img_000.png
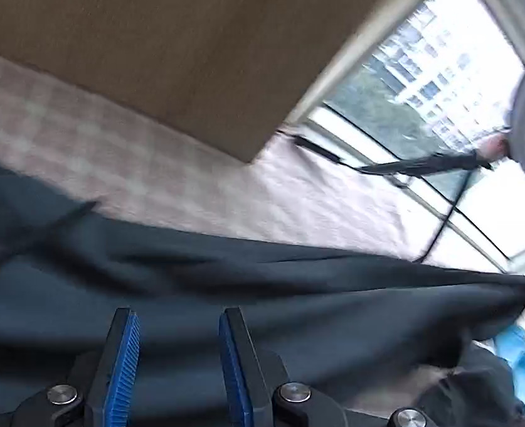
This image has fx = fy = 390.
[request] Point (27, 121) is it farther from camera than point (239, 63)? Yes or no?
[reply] No
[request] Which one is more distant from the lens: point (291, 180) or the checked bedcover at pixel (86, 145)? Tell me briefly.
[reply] It's point (291, 180).
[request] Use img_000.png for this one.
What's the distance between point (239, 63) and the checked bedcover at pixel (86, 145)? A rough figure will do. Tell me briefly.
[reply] Estimated: 15 centimeters.
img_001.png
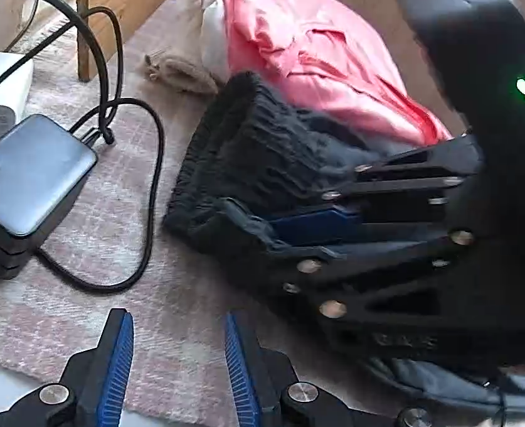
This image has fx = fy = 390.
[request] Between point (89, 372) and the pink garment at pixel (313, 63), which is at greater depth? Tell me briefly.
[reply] Probably the pink garment at pixel (313, 63).
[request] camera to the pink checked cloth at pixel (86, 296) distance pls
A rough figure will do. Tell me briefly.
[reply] Somewhere near 16 centimeters.
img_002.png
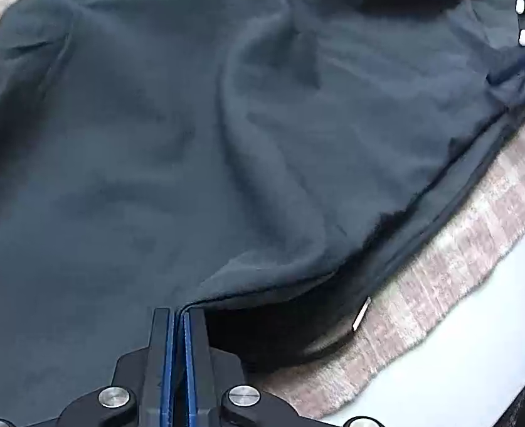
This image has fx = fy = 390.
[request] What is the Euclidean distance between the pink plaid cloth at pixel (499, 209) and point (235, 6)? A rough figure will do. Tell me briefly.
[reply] Estimated: 21 centimeters.
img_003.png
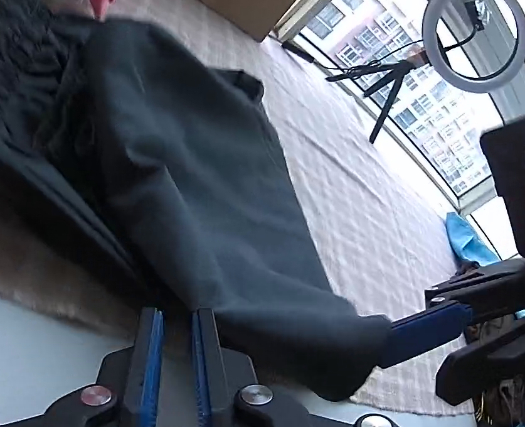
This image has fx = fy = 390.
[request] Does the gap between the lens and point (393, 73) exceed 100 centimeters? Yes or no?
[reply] No
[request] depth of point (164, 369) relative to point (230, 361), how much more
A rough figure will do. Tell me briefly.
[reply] My estimate is 10 centimeters.
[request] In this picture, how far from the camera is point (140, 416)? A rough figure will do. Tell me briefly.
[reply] Point (140, 416) sits about 7 centimeters away.
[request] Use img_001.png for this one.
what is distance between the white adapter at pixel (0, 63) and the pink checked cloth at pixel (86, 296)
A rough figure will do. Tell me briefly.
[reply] Around 15 centimeters, point to point.
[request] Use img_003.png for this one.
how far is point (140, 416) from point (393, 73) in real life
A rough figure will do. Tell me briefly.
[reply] ~80 centimeters
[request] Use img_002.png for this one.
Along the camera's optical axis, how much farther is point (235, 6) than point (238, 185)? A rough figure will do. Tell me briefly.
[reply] Approximately 4 centimeters.
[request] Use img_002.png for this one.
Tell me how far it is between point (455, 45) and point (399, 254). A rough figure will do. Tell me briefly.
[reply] They're about 18 centimeters apart.
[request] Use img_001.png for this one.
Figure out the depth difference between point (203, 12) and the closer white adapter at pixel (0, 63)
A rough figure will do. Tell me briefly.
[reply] Roughly 10 centimeters.
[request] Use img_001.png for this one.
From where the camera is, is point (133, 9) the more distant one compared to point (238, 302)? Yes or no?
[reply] Yes
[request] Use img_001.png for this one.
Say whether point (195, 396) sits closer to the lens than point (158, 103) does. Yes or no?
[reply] Yes
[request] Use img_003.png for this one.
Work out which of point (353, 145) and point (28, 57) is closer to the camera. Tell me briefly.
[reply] It looks like point (28, 57) is nearer.
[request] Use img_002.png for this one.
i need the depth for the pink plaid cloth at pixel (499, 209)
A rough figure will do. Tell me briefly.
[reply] Roughly 21 centimeters.
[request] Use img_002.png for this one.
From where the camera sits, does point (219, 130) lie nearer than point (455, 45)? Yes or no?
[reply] Yes
